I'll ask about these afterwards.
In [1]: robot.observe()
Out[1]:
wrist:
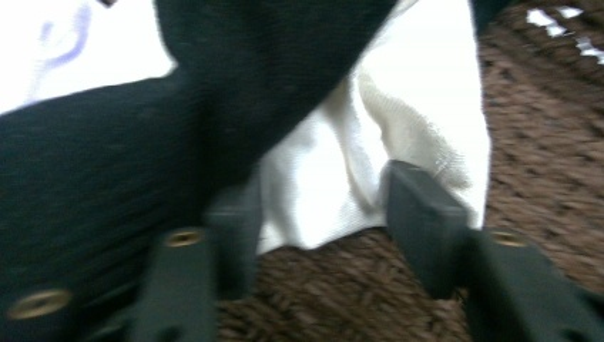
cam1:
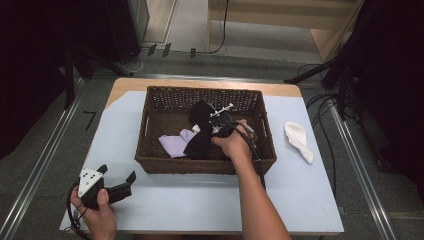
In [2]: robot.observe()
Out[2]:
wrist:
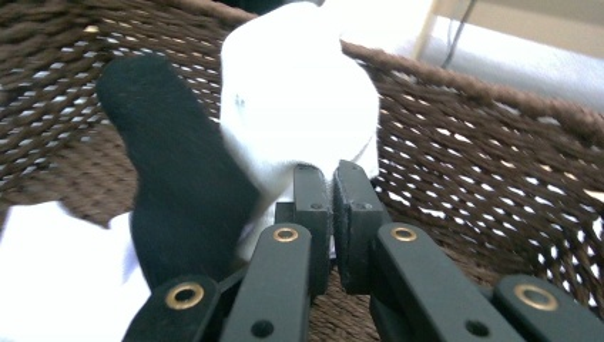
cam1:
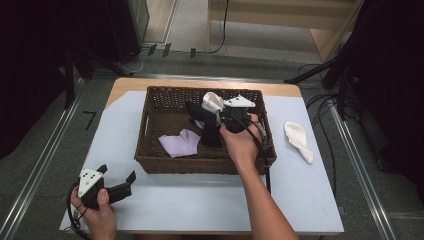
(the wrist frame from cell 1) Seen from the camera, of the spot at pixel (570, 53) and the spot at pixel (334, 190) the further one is the spot at pixel (570, 53).
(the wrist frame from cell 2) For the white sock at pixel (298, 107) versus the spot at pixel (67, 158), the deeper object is the spot at pixel (67, 158).
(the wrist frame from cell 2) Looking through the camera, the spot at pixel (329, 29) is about 13.1 cm away.
